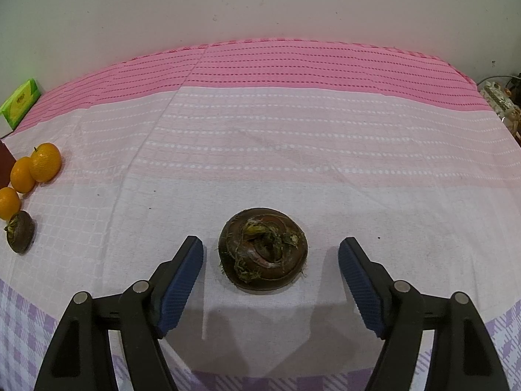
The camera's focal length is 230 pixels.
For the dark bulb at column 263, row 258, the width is 4.1 centimetres.
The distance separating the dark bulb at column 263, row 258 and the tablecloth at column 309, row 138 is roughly 10.9 centimetres.
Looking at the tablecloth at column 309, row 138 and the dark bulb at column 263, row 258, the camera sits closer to the dark bulb.
